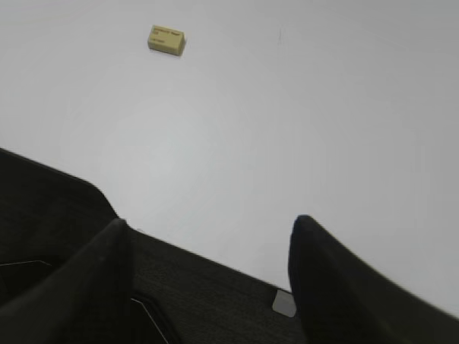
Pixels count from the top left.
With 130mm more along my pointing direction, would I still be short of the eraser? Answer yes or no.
yes
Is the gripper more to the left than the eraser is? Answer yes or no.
no
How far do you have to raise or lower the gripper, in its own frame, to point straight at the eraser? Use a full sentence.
In the wrist view, the vertical jog that puts the tool tip in line with the eraser is 37mm up.
